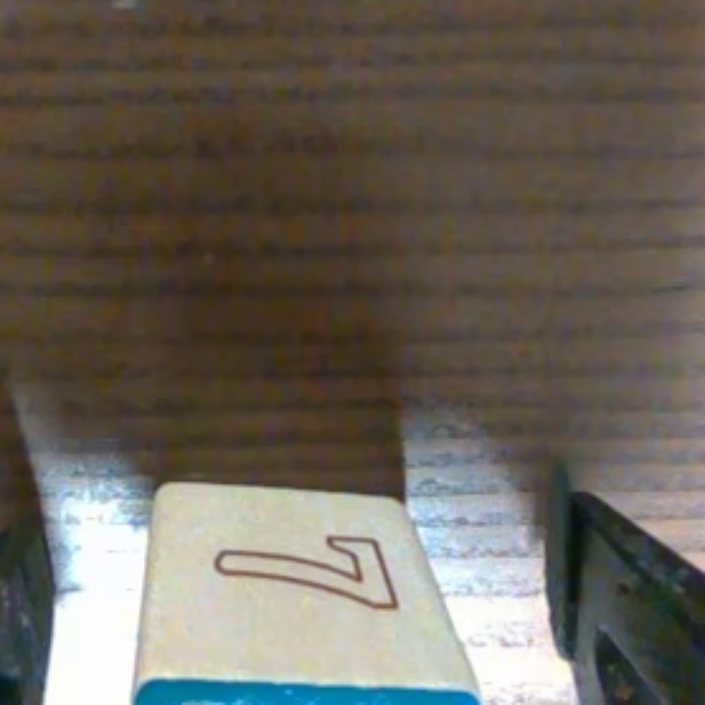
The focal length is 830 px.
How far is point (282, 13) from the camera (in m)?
0.081
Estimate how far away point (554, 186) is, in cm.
8.8
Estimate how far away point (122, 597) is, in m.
0.099
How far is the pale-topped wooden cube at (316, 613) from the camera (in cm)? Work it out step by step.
Actual span ≈ 2.9 cm
Edge pixels: (143, 613), (445, 613)
Span in pixels = 445 - 143 = 302 px
Depth = focal length · actual span / span in pixels = 830 · 2.9 / 302 = 8.0 cm
